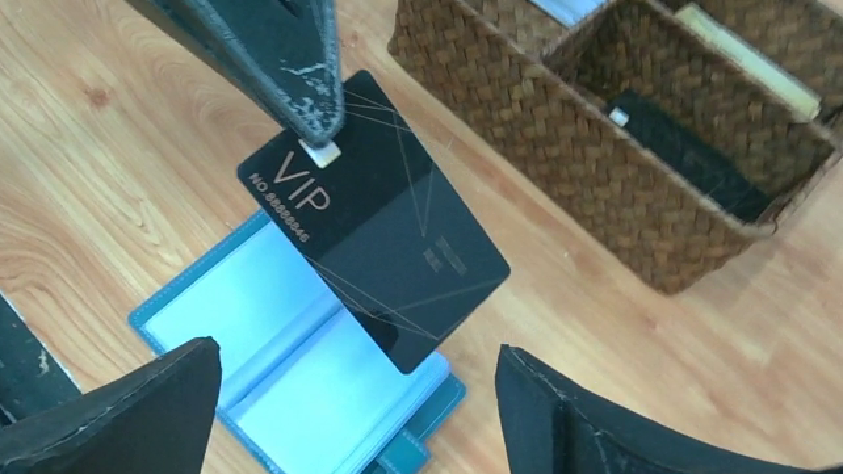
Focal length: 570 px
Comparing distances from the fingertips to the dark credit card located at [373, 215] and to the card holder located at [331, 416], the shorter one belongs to the dark credit card.
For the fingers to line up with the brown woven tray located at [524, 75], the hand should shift 8.7 cm to the right.
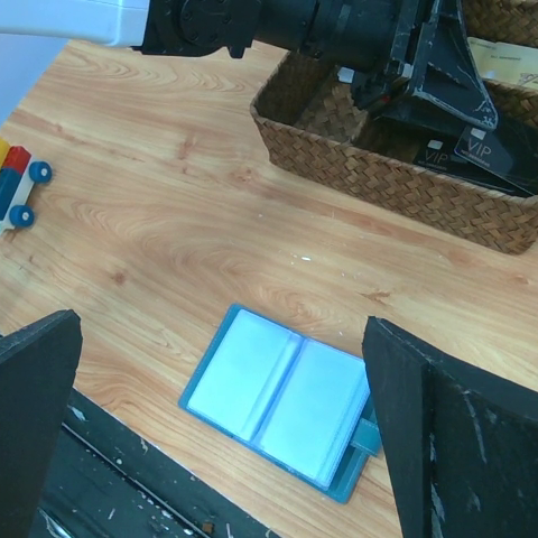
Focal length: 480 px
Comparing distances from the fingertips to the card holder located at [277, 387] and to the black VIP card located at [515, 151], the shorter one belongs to the card holder.
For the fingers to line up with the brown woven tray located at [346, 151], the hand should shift 9.4 cm to the right.
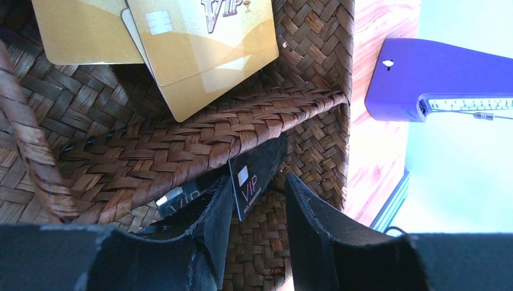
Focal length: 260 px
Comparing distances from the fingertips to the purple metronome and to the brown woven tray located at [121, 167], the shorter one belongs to the brown woven tray.
